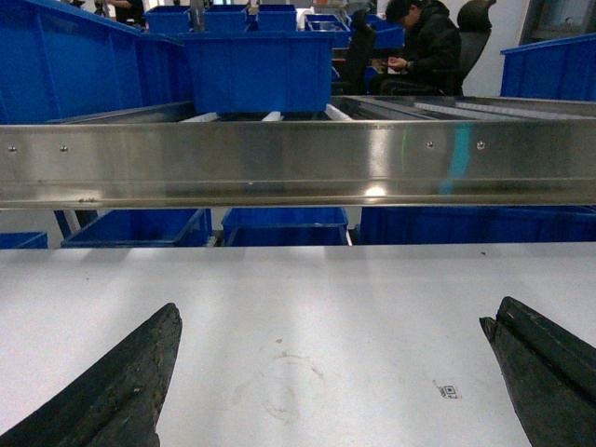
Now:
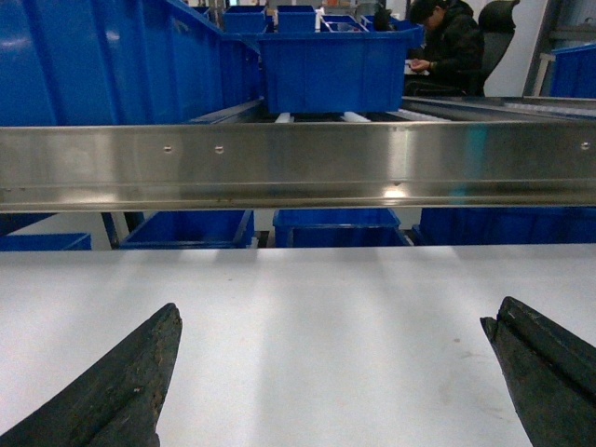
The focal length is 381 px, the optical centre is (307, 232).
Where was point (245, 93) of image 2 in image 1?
[177, 93]
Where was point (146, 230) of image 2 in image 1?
[95, 228]
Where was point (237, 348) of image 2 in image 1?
[63, 345]
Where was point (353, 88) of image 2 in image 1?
[279, 87]
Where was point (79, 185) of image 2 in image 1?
out of view
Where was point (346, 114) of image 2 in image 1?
[272, 113]
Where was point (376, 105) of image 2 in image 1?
[303, 104]
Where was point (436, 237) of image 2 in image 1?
[370, 236]
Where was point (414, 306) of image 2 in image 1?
[259, 305]
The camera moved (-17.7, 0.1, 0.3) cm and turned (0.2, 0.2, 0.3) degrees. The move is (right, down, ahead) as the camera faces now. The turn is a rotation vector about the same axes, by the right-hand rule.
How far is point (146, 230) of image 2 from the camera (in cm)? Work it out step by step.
In image 1: (95, 228)
Lens distortion: small
With the camera's turn undone = (95, 228) rotated by (-0.2, -0.2, -0.3) degrees = (93, 230)
Shift in x = 93 − 146 = -53 px
Pixels from centre = 93 − 307 = -214 px
Depth = (focal length × move right − pixels from centre × move ahead) ÷ shift = (381 × (-17.7) − (-214) × 0.3) ÷ (-53) = (-6743.7 − (-64.2)) ÷ (-53) = -6679.5 ÷ (-53) = 126.0 cm
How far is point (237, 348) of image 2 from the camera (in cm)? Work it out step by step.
In image 1: (63, 345)
Lens distortion: small
With the camera's turn undone = (63, 345) rotated by (-0.2, -0.2, -0.3) degrees = (61, 348)
Shift in x = 61 − 237 = -176 px
Pixels from centre = 61 − 307 = -246 px
Depth = (focal length × move right − pixels from centre × move ahead) ÷ shift = (381 × (-17.7) − (-246) × 0.3) ÷ (-176) = (-6743.7 − (-73.8)) ÷ (-176) = -6669.9 ÷ (-176) = 37.9 cm
